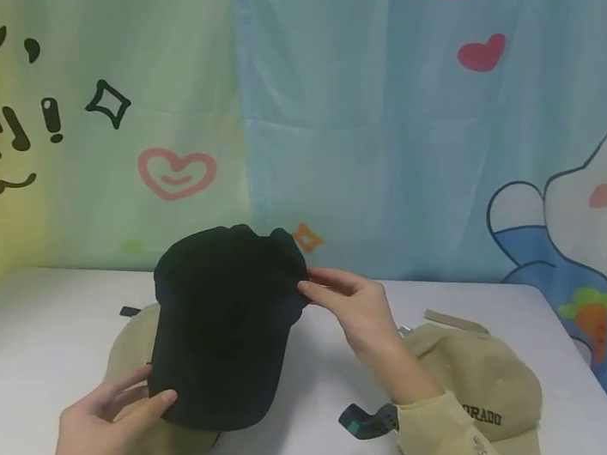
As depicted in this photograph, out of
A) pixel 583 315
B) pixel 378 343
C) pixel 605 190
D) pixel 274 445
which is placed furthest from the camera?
pixel 583 315

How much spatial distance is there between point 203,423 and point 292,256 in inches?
9.01

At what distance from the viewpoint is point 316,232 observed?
71.7 centimetres

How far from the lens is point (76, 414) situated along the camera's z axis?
38.5 centimetres

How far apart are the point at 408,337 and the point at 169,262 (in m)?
0.378

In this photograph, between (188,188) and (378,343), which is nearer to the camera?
(378,343)

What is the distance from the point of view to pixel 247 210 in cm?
71.1

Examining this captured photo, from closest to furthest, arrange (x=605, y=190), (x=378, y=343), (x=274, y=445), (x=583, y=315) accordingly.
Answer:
(x=378, y=343) → (x=274, y=445) → (x=605, y=190) → (x=583, y=315)

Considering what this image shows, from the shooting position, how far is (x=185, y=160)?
0.656 metres

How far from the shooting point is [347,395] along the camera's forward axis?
0.592 metres

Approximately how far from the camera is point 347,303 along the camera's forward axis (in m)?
0.468

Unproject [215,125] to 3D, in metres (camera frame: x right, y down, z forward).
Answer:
(-0.131, -0.168, 0.624)

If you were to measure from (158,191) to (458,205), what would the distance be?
1.581 feet

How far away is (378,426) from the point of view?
1.387ft

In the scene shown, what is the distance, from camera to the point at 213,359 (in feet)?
1.507

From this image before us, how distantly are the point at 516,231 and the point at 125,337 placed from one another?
2.141 feet

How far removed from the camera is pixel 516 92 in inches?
22.76

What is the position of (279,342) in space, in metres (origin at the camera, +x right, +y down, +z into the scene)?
(-0.028, 0.149, 0.489)

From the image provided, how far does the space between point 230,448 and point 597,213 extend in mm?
615

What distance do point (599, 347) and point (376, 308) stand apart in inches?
18.51

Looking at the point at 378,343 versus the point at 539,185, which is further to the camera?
the point at 539,185

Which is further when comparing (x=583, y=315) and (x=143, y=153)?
(x=583, y=315)

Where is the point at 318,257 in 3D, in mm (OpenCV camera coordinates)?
(27, 59, 752)
